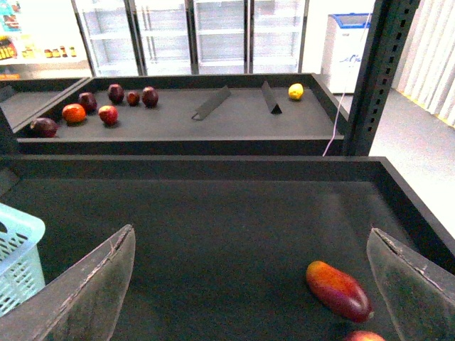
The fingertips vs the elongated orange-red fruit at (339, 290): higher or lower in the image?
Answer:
In the image, the fingertips appear higher than the elongated orange-red fruit at (339, 290).
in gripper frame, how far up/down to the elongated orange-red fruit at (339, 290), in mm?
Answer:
The gripper should go 336 mm down.
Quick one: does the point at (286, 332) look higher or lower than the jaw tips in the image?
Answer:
In the image, the point at (286, 332) appears lower than the jaw tips.
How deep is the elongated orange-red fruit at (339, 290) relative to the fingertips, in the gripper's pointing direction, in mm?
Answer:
236 mm from the fingertips.
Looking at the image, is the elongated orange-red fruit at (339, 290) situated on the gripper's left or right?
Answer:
Right, that's it.
